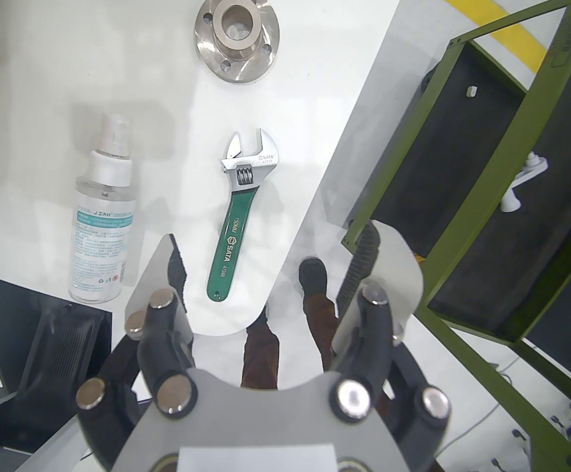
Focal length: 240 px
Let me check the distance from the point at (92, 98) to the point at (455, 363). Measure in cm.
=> 175.9
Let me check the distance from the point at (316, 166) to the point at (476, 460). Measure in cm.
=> 292.7
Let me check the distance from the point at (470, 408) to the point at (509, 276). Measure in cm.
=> 155.0
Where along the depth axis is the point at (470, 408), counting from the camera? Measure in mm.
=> 1493
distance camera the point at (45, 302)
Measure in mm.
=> 495
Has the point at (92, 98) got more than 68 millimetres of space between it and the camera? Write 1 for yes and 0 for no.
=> 1
